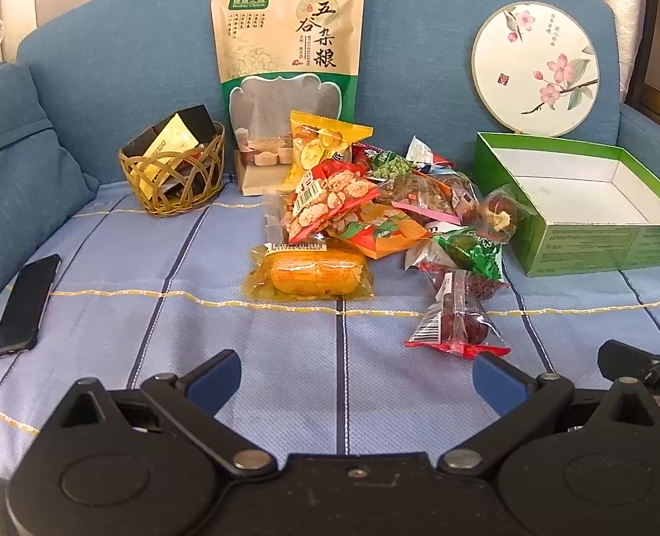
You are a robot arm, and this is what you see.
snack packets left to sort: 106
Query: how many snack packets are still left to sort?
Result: 106 packets
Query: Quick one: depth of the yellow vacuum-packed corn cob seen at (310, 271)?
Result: Approximately 28.2 cm.
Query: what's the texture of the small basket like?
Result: woven, like wicker
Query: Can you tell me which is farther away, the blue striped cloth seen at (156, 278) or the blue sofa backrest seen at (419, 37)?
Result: The blue sofa backrest.
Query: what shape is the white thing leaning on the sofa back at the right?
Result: round
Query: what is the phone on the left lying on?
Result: the phone is lying on the blue cloth covering the sofa seat.
